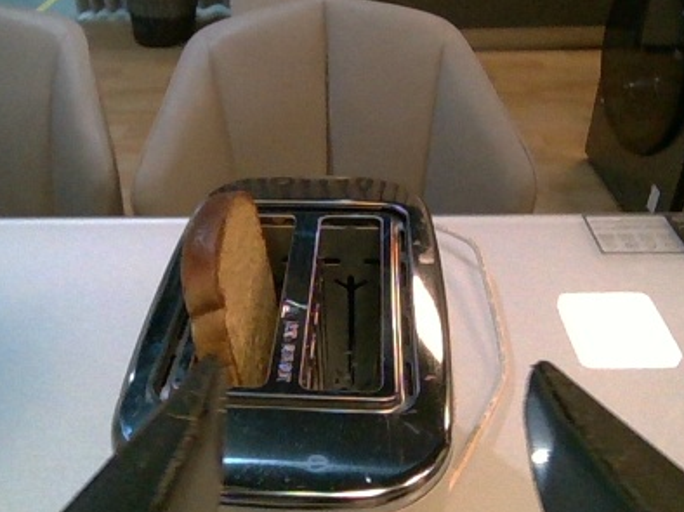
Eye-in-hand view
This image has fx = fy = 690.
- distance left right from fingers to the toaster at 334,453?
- Left: 0.001 meters.
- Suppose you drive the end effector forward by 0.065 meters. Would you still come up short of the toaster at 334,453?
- Yes.
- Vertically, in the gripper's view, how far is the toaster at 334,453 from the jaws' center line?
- Down: 0.147 meters.
